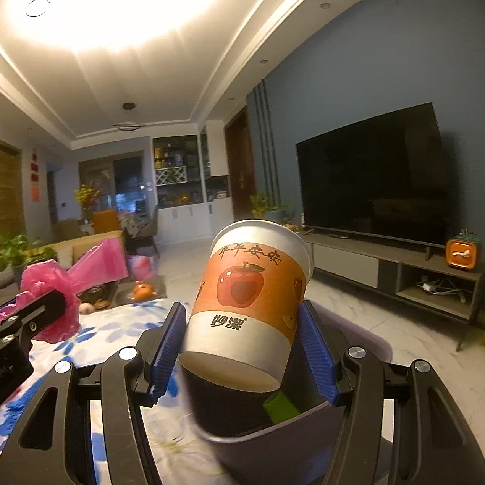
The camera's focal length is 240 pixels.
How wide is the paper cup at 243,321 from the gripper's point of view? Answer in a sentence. My estimate is 5.2 cm.
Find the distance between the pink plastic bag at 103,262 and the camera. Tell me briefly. Roughly 16.5 cm from the viewpoint.
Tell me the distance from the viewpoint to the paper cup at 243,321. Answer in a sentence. The paper cup at 243,321 sits about 9.8 cm away.
